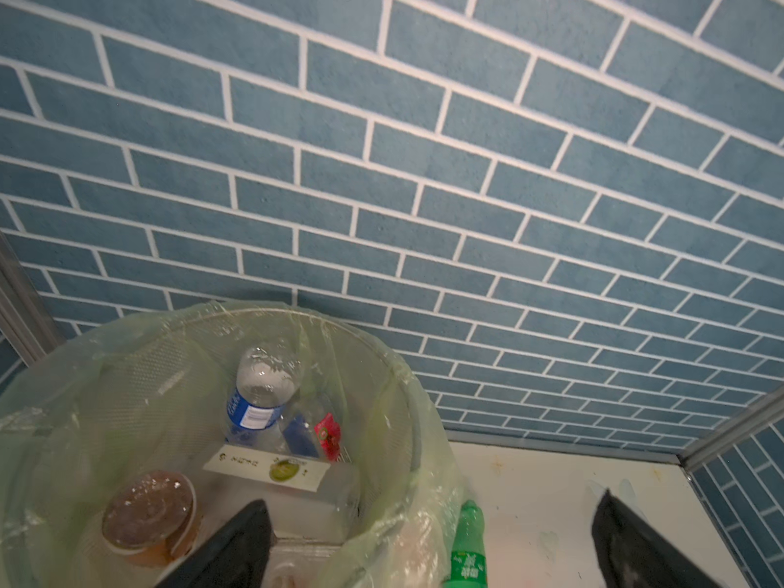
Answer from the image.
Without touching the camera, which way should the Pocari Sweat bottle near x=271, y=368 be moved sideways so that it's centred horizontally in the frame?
right
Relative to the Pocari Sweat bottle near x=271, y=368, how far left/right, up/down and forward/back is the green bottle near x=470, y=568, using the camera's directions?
right: 23 centimeters, down: 26 centimeters and forward: 8 centimeters
